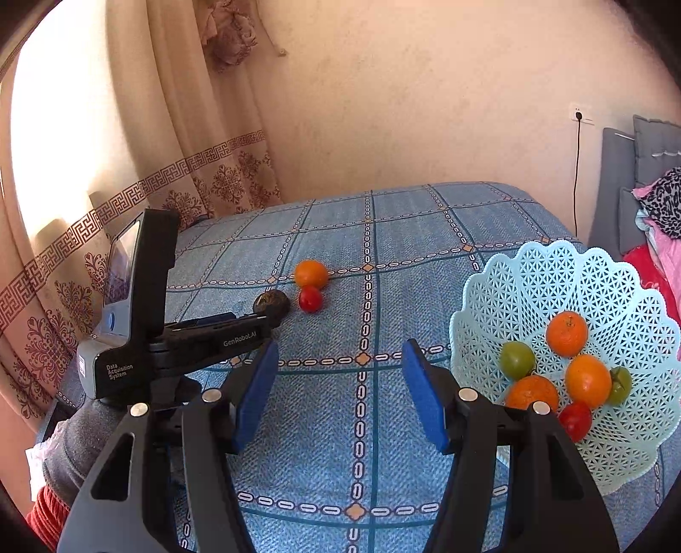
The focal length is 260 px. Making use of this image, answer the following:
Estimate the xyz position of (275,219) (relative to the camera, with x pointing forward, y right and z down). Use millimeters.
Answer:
(507, -125, -120)

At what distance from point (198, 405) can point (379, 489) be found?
0.445 feet

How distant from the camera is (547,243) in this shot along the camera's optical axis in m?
0.27

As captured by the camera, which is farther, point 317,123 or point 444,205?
point 317,123

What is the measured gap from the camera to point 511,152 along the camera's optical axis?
87.8 centimetres

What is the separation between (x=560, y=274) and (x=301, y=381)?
0.858 ft

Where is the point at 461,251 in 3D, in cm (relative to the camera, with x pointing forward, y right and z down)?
(29.1, 15.0, -3.3)

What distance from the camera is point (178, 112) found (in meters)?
0.54

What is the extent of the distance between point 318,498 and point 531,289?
0.24 m

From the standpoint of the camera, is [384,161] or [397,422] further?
[384,161]

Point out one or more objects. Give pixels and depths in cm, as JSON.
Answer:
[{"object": "light blue lattice basket", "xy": [549, 281], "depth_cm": 18.7}]

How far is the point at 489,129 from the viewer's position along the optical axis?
2.781 ft

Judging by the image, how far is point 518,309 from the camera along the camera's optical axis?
0.19 m

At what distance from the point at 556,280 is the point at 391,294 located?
0.572 feet

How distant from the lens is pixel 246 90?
854 mm

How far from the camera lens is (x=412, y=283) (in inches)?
10.83

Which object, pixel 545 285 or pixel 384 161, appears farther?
pixel 384 161

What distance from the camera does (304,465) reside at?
0.15 meters
